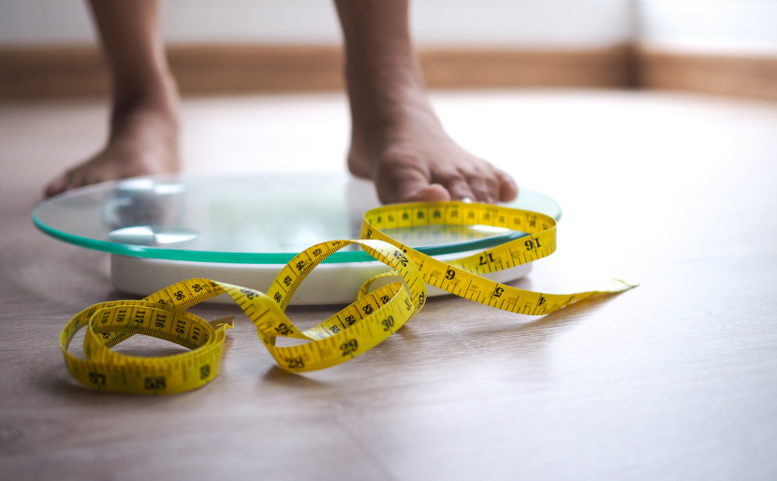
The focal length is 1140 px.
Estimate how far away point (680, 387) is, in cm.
48.5
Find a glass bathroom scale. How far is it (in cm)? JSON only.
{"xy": [250, 229], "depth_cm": 63.9}
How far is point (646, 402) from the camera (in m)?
0.475
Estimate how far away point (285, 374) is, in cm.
50.1
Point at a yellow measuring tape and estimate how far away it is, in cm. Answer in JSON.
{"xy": [327, 333], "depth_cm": 53.9}
